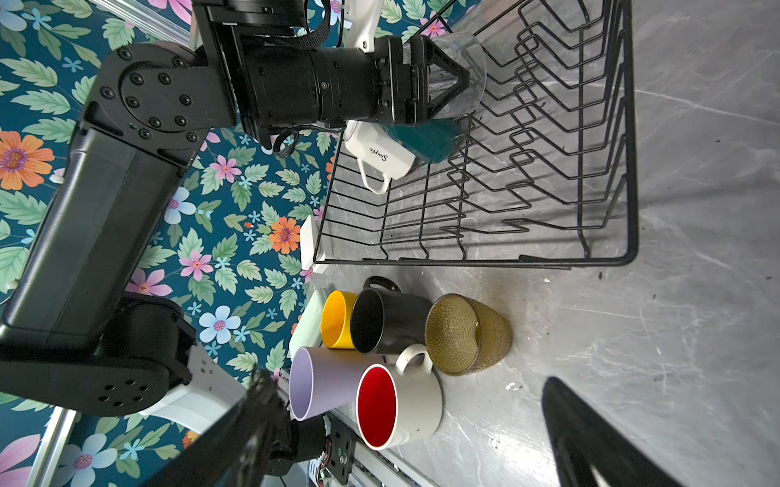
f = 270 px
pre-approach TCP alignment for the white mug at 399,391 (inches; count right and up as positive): -0.3, -7.8
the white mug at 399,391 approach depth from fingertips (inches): 5.5
